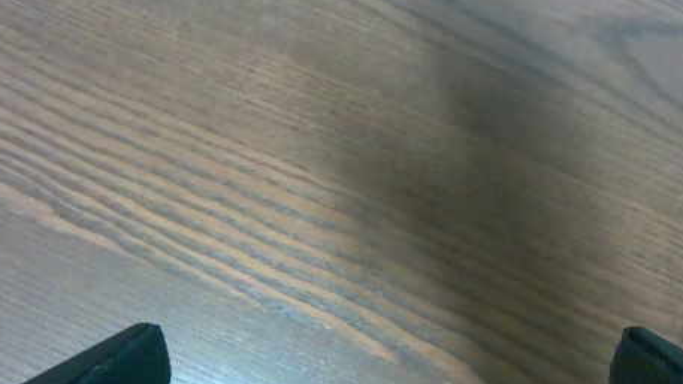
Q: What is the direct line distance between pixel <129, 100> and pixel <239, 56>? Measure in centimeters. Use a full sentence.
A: The estimated distance from pixel <239, 56> to pixel <129, 100> is 6.8cm.
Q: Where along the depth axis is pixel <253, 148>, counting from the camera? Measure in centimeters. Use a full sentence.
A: Pixel <253, 148> sits 28.5cm from the camera.
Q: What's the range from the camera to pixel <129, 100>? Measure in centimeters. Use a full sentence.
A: The camera sees pixel <129, 100> at a depth of 29.0cm.
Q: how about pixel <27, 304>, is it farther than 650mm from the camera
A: No
